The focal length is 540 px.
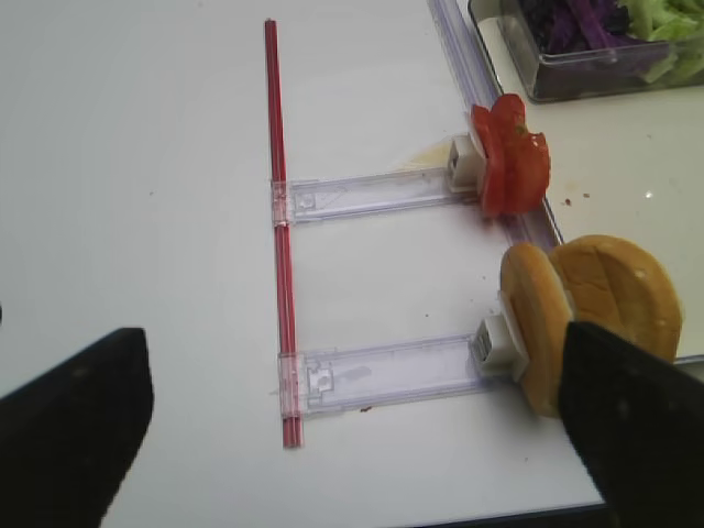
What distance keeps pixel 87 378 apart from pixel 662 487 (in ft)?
0.31

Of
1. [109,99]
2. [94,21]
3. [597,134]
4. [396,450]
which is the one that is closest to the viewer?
[396,450]

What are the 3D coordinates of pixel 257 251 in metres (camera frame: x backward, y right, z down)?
(-0.387, -0.068, 0.009)

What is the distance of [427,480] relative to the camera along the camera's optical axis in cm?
30.1

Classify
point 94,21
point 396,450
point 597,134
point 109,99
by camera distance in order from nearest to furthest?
point 396,450 < point 597,134 < point 109,99 < point 94,21

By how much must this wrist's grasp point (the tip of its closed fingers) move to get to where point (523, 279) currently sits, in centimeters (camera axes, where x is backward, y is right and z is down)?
(-15.2, 8.5, -0.7)

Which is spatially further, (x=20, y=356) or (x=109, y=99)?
(x=109, y=99)

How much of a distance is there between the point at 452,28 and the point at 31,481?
0.51 meters

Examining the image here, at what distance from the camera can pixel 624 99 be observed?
0.45 metres

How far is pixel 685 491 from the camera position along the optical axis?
7.9 centimetres

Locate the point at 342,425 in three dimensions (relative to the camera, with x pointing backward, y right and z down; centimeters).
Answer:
(-31.9, -0.6, 11.0)

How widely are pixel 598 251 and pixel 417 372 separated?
12.8 centimetres

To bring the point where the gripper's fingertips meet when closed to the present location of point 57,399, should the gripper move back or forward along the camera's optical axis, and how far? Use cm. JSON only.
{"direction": "back", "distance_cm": 3.5}

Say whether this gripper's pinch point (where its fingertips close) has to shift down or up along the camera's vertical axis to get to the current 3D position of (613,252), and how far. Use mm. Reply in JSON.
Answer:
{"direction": "up", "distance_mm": 21}

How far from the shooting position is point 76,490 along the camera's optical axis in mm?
91

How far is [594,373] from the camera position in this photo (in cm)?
10.5

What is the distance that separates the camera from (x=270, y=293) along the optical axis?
369mm

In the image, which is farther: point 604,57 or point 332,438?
point 604,57

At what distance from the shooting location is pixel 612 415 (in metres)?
0.10

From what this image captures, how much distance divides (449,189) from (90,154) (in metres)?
0.29

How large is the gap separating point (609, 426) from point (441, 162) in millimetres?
337

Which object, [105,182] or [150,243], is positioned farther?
[105,182]

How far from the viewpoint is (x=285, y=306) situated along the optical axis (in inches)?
14.26

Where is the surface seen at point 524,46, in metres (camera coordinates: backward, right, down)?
(-0.451, 0.142, -0.160)

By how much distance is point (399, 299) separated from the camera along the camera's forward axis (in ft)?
1.19

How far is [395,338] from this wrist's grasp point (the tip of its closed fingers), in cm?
23.0

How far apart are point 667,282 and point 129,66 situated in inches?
18.48
